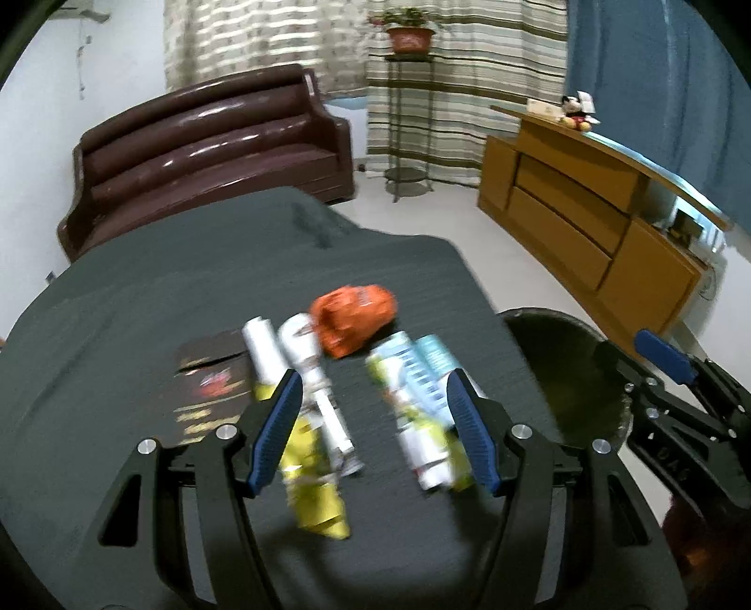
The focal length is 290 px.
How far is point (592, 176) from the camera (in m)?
0.77
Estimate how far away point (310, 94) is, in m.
1.61
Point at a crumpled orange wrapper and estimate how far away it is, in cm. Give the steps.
Location: (355, 319)
Edges: (316, 334), (395, 299)
Apparent span = sqrt((395 - 316)**2 + (334 - 299)**2) = 86 px
Physical span ~ 6.0 cm
Distance = focal length * physical span / apparent span = 290 * 6.0 / 86 = 20.2 cm
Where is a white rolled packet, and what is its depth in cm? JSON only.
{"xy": [263, 351], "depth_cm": 18.9}
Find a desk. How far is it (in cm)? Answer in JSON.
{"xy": [141, 281], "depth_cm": 26.4}
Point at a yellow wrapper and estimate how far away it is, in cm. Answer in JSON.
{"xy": [313, 472], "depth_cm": 12.7}
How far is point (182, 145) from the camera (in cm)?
142.1
